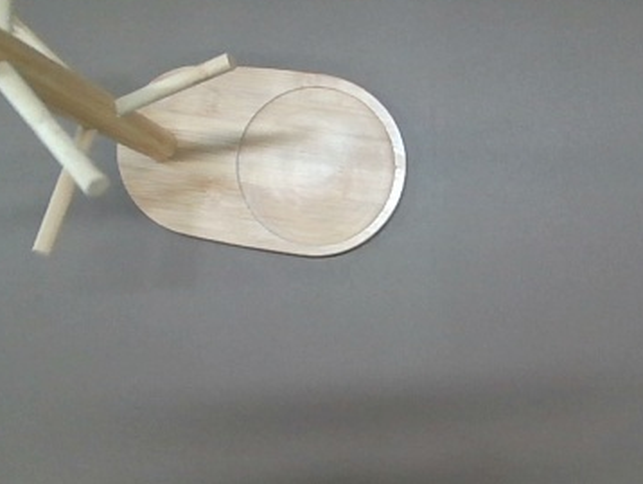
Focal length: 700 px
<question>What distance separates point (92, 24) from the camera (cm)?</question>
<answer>56.1 centimetres</answer>
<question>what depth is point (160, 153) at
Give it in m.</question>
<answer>0.525 metres</answer>
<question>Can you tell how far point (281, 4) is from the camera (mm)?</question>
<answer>549 millimetres</answer>
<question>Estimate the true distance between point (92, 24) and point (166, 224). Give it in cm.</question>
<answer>16.3 centimetres</answer>
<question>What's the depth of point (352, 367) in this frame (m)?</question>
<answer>0.537 metres</answer>
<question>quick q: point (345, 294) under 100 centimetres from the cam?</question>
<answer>Yes</answer>
